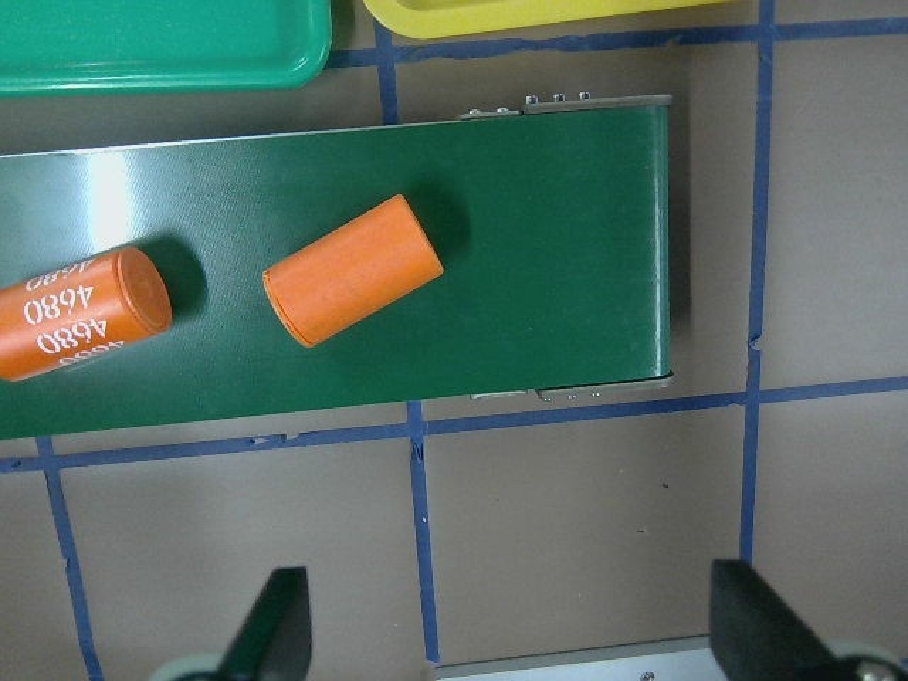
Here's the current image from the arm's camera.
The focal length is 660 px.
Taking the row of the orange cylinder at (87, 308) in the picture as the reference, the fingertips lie below it.
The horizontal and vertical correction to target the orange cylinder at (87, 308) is 195 mm to the left and 55 mm up.
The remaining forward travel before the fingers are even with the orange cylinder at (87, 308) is 172 mm.
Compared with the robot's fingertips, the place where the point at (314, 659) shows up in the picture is lower.
